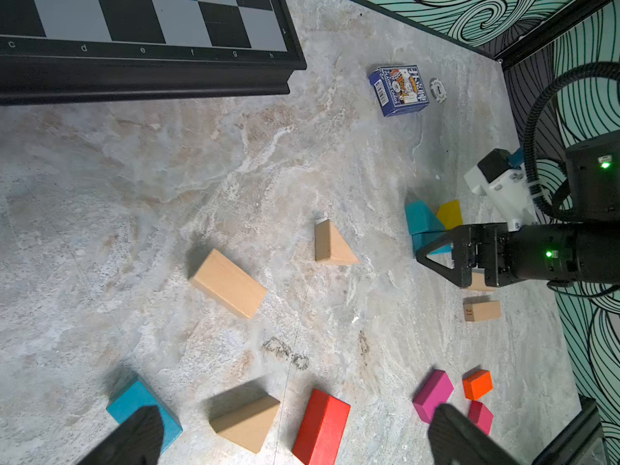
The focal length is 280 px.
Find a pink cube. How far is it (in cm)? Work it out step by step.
Position in the image: (434, 394)
Endpoints: (419, 415), (447, 376)
Apparent span = sqrt((447 - 419)^2 + (415 - 376)^2) = 48 px
Real span ≈ 6.1 cm
Depth = focal length * real span / apparent span = 280 * 6.1 / 48 = 35.6 cm
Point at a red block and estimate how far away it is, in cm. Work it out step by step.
Position in the image: (322, 427)
Endpoints: (301, 425), (341, 438)
Apparent span = sqrt((341 - 301)^2 + (438 - 425)^2) = 42 px
Real span ≈ 3.9 cm
Depth = focal length * real span / apparent span = 280 * 3.9 / 42 = 26.0 cm
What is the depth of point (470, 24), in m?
0.550
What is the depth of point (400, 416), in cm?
34.0
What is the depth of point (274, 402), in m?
0.247
